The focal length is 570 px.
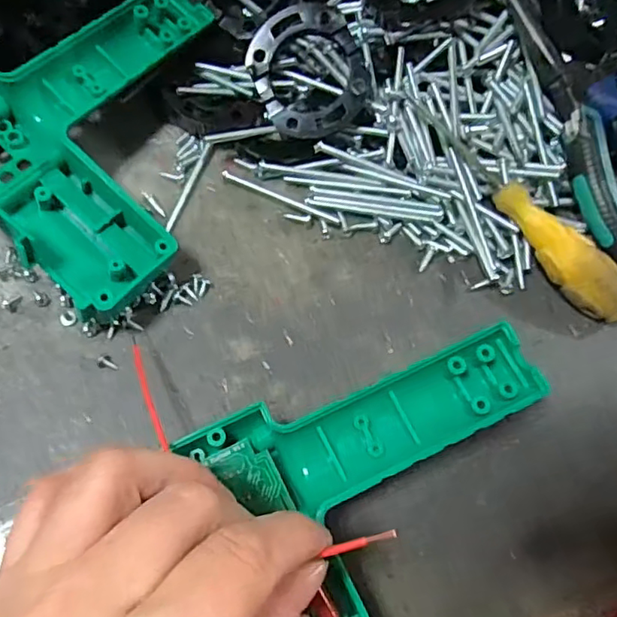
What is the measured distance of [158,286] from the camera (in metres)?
0.25

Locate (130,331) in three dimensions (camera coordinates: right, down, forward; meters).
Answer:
(-0.080, 0.010, 0.247)

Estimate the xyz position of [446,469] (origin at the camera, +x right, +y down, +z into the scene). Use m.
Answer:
(0.057, 0.068, 0.241)

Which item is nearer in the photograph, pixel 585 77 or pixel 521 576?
pixel 521 576

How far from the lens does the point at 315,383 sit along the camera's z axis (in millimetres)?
251

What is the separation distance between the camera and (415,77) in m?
0.29

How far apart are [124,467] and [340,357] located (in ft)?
0.42

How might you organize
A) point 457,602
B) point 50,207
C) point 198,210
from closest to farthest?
1. point 457,602
2. point 50,207
3. point 198,210

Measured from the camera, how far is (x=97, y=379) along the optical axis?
23.9cm

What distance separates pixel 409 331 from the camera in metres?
0.26

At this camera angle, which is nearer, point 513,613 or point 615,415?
point 513,613

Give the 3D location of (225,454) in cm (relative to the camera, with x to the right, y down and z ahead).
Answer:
(-3.3, 5.7, 21.7)

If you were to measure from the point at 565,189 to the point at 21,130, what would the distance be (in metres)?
0.26

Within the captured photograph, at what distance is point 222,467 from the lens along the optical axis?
0.703 ft

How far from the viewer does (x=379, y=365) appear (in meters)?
0.26

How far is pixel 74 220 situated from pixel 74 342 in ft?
0.18

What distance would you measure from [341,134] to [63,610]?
0.24 meters

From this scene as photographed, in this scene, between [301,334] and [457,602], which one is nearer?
[457,602]

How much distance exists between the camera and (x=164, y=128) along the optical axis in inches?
11.39

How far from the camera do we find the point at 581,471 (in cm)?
25.0

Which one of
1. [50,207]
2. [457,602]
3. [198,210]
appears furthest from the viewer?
[198,210]

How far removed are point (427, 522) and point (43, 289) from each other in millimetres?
195

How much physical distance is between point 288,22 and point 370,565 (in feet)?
0.79
